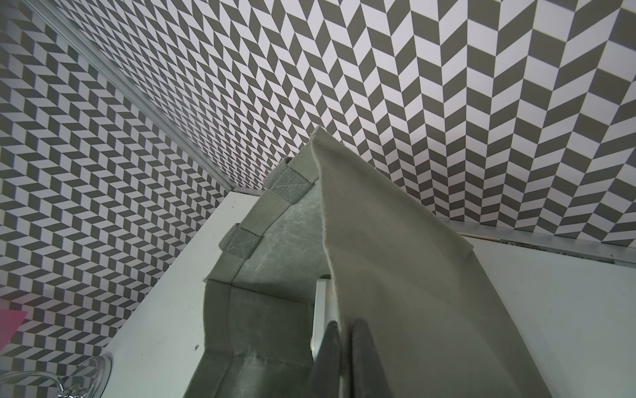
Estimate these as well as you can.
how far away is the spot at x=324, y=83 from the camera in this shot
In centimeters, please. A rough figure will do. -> 32cm
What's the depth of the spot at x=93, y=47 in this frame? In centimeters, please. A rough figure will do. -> 55cm
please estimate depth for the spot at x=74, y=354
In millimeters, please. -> 619mm
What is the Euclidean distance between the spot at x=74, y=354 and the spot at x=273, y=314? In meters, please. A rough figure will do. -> 0.75m
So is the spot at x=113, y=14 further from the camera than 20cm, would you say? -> yes
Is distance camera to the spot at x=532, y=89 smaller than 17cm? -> no
